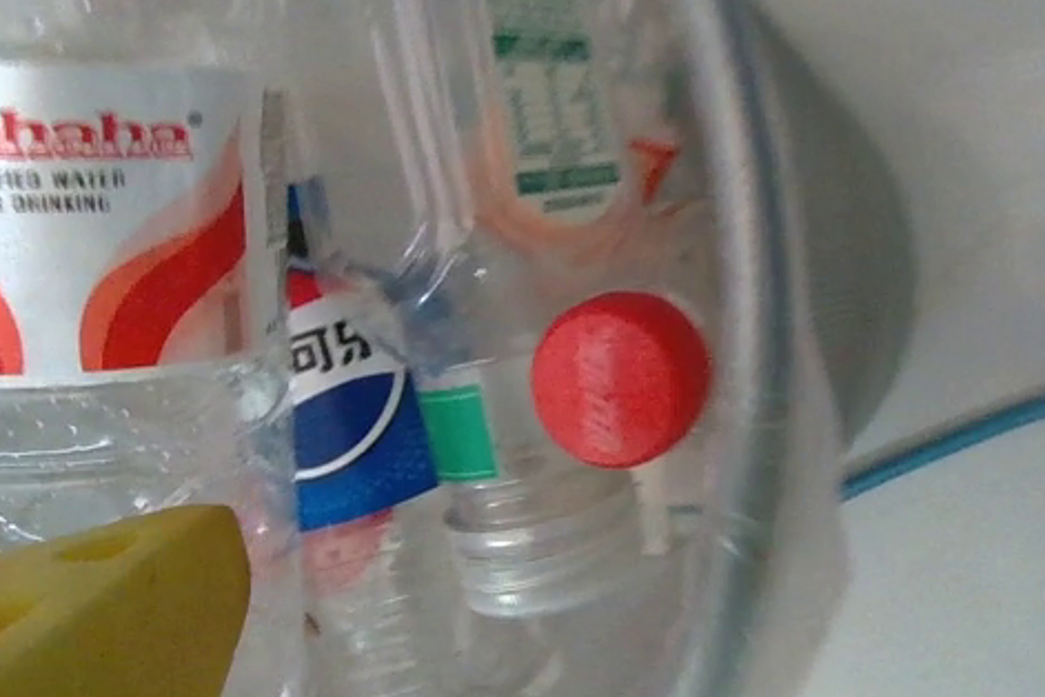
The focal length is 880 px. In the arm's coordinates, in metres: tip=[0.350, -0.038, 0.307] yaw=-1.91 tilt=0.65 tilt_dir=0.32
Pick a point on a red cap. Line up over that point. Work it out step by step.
Red cap: at (620, 380)
Where the gripper would land: (706, 512)
Error right in the image: about -0.026 m
Error up in the image: about 0.011 m
Image right, in the arm's axes = (cos(yaw), sin(yaw)) = (cos(-1.91), sin(-1.91)) = (-0.333, -0.943)
Image up, in the arm's axes = (-sin(yaw), cos(yaw)) = (0.943, -0.333)
Move = error right * image right + error up * image up = -0.026 * (-0.333, -0.943) + 0.011 * (0.943, -0.333) = (0.019, 0.021) m
New position = tip + move = (0.350, -0.038) + (0.019, 0.021) = (0.369, -0.017) m
Distance to move = sqrt(0.019^2 + 0.021^2) = 0.028 m
Lined up before moving (within 0.02 m)? 0.028 >= 0.02, so no
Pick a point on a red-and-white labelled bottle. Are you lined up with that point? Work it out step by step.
Red-and-white labelled bottle: at (89, 240)
Where the gripper would land: (706, 512)
Error right in the image: about -0.090 m
Error up in the image: about 0.034 m
Image right, in the arm's axes = (cos(yaw), sin(yaw)) = (cos(-1.91), sin(-1.91)) = (-0.333, -0.943)
Image up, in the arm's axes = (-sin(yaw), cos(yaw)) = (0.943, -0.333)
Move = error right * image right + error up * image up = -0.090 * (-0.333, -0.943) + 0.034 * (0.943, -0.333) = (0.062, 0.074) m
New position = tip + move = (0.350, -0.038) + (0.062, 0.074) = (0.412, 0.036) m
Distance to move = sqrt(0.062^2 + 0.074^2) = 0.097 m
Lined up (within 0.02 m)? 0.097 >= 0.02, so no
